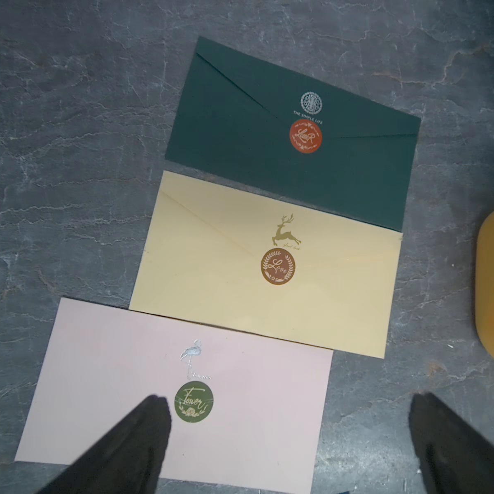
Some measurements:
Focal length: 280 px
Q1. Give me the width of the dark green envelope @ (294, 140), please. I need it in mm.
A1. 108

Q2. Sanity check: how long is the dark green envelope @ (294, 140) really in mm?
A2. 218

